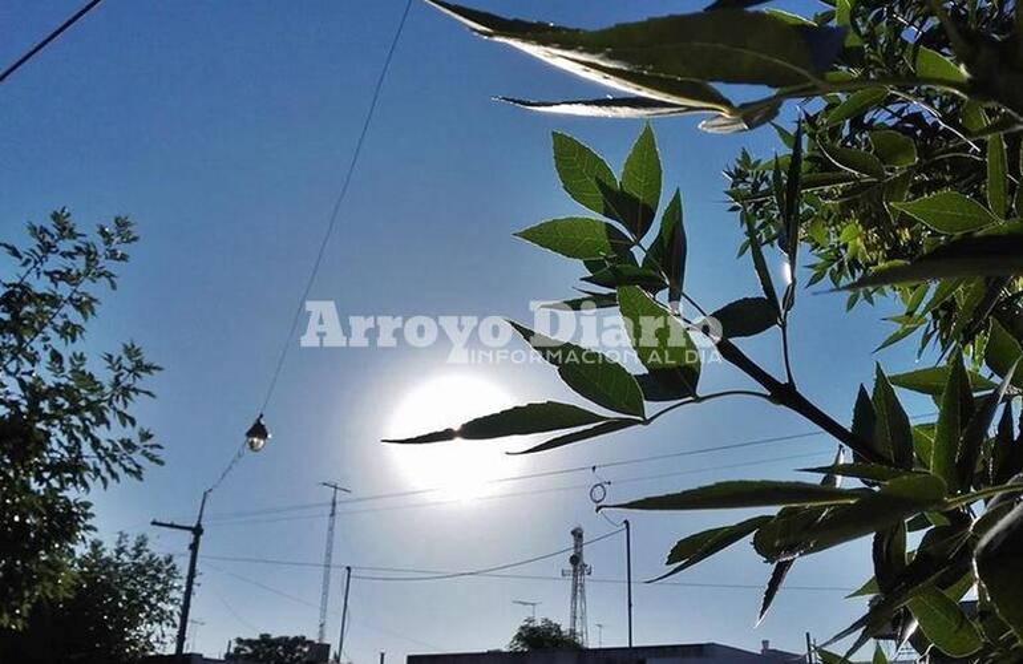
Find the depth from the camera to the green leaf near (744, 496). 46.3 cm
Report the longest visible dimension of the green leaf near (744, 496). 9.0 cm
